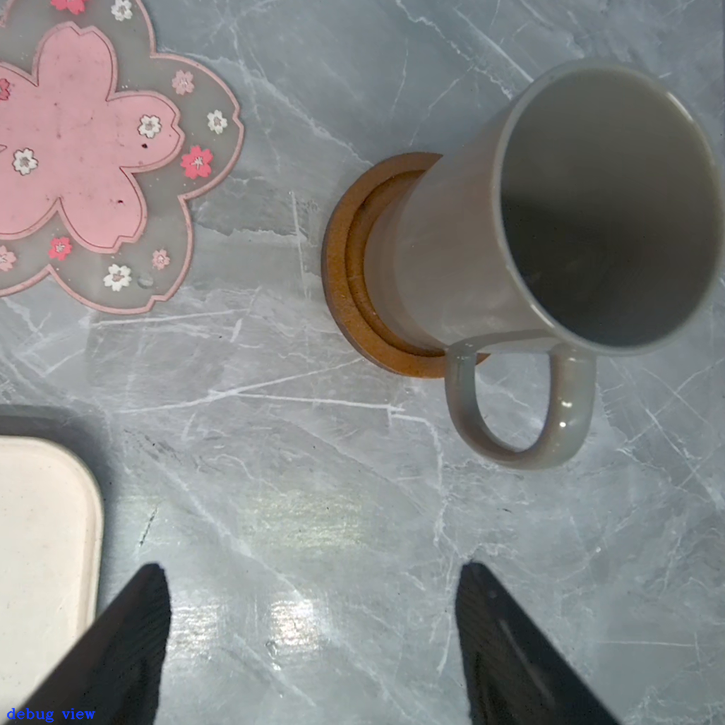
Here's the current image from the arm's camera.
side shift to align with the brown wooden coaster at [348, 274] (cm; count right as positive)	2.1
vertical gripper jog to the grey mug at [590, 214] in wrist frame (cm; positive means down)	-3.7
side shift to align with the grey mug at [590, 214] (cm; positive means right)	11.2
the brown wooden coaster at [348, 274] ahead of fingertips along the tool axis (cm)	15.7
